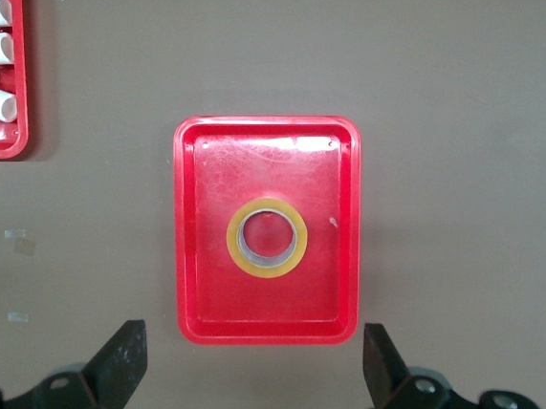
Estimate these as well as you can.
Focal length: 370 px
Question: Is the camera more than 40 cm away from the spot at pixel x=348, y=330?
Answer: yes

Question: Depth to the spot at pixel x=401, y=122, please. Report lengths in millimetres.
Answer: Its depth is about 541 mm.

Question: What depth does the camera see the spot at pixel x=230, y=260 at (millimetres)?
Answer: Looks like 567 mm.

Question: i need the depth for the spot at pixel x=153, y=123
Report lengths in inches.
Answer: Roughly 21.8 in.

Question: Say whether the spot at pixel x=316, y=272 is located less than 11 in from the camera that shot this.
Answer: no

